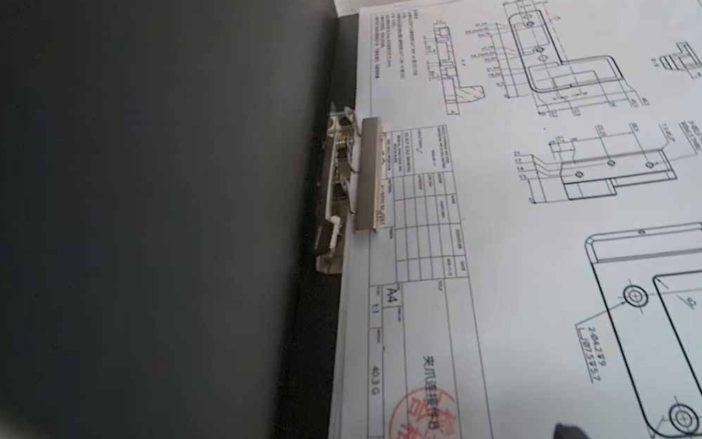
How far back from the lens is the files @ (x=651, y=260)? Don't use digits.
seven inches
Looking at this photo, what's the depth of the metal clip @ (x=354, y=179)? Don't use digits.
nine inches
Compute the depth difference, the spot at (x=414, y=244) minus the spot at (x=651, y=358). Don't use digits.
two inches
